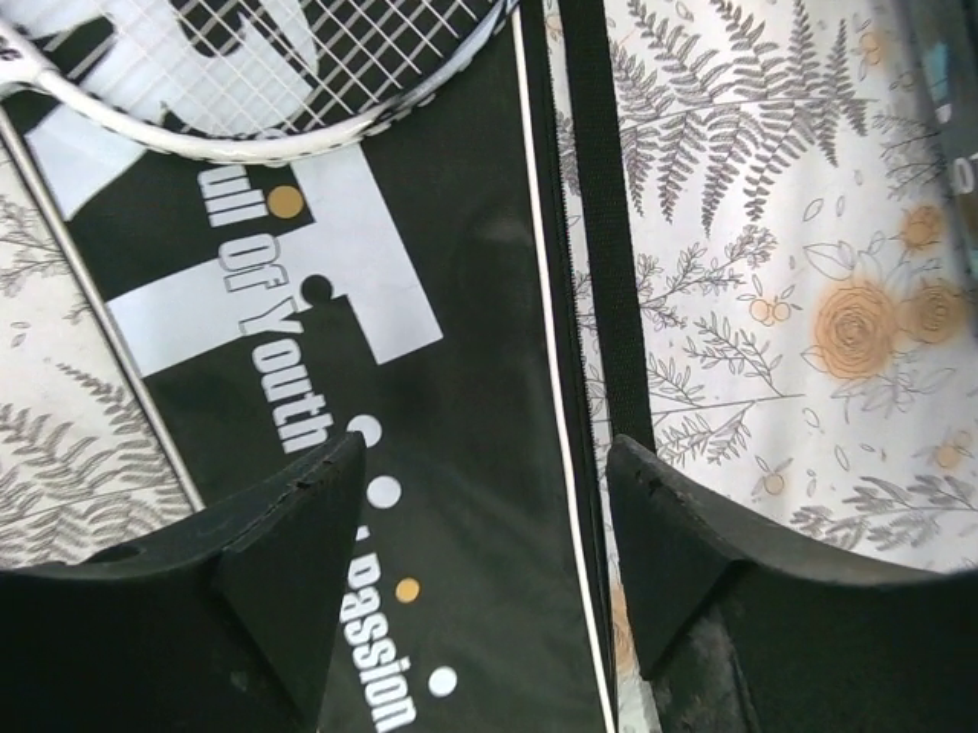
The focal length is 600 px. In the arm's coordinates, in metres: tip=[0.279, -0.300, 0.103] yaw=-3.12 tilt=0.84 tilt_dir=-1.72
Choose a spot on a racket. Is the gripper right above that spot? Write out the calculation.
Racket: pixel (246, 83)
Spot straight below the gripper: (449, 416)
Gap right in the picture ~ -0.071 m
Gap up in the picture ~ 0.117 m
Picture right, in the arm's axes = (cos(yaw), sin(yaw)) = (cos(-3.12), sin(-3.12)) = (-1.000, -0.022)
Picture up, in the arm's axes = (-sin(yaw), cos(yaw)) = (0.022, -1.000)
Move = gap right * picture right + gap up * picture up = -0.071 * (-1.000, -0.022) + 0.117 * (0.022, -1.000) = (0.074, -0.115) m
Target = tip + move = (0.279, -0.300) + (0.074, -0.115) = (0.353, -0.415) m
Distance to move = sqrt(0.074**2 + (-0.115)**2) = 0.137 m
Lined up (within 0.02 m)? 0.137 >= 0.02, so no
